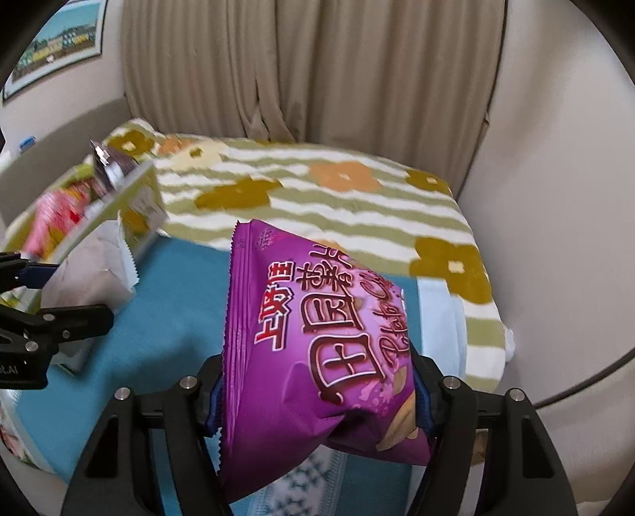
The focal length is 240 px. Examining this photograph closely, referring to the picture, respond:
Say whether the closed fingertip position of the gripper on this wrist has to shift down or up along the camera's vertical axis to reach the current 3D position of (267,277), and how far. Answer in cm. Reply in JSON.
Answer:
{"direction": "up", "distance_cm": 3.4}

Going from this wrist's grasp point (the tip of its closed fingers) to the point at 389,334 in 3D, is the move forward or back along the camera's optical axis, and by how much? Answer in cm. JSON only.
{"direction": "back", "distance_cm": 4.5}

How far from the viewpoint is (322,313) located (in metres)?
0.080

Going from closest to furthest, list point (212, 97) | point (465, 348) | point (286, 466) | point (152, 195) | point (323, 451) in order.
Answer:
point (286, 466)
point (323, 451)
point (465, 348)
point (152, 195)
point (212, 97)

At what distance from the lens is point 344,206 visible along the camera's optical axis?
69.7 cm

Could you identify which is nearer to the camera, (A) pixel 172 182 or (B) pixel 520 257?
(B) pixel 520 257

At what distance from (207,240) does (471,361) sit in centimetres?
63.8

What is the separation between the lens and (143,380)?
17.7 cm

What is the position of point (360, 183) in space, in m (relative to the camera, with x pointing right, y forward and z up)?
(0.151, 0.796, 0.303)

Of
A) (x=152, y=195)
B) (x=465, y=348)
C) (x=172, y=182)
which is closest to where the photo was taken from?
(x=465, y=348)

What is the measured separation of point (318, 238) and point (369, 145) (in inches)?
29.27

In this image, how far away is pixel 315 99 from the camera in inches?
37.07

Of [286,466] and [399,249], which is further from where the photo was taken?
[399,249]

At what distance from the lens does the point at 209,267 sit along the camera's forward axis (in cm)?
28.3

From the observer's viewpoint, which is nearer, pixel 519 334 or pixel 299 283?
pixel 299 283

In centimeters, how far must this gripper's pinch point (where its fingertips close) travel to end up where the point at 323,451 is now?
11.7

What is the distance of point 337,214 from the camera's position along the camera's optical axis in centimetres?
66.8

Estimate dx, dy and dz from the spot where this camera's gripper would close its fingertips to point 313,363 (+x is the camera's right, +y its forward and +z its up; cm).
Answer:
(-0.2, -6.0, 0.9)

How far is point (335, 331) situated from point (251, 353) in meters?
0.028

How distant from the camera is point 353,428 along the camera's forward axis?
72 mm

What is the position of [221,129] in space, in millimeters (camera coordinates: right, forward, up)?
(-516, 1077, 764)

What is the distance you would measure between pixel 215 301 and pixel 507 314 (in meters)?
0.768

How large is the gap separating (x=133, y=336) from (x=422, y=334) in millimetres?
318

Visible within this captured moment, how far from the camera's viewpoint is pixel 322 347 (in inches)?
2.86

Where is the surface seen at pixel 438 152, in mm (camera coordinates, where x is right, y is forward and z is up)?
(585, 968, 573)

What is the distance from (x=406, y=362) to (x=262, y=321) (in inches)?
2.10

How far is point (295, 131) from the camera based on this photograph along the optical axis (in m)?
1.048
